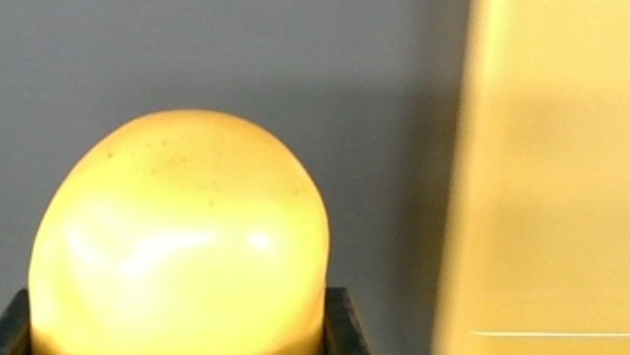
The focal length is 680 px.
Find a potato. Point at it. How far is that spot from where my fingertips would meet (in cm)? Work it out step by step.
Where the fingertips would meet: at (185, 349), depth ~ 16.4 cm
Potato: at (183, 297), depth ~ 13.3 cm
Forward = object depth - fingertip depth = 13.3 - 16.4 = -3.1 cm
Right of the fingertips ~ 0.2 cm
Down from the fingertips ~ -2.2 cm
Straight-line distance = sqrt(forward**2 + right**2 + down**2) = sqrt((-3.1)**2 + 0.2**2 + (-2.2)**2) = 3.8 cm
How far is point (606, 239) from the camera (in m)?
0.367
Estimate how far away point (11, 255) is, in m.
0.357
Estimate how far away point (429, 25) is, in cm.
34.2
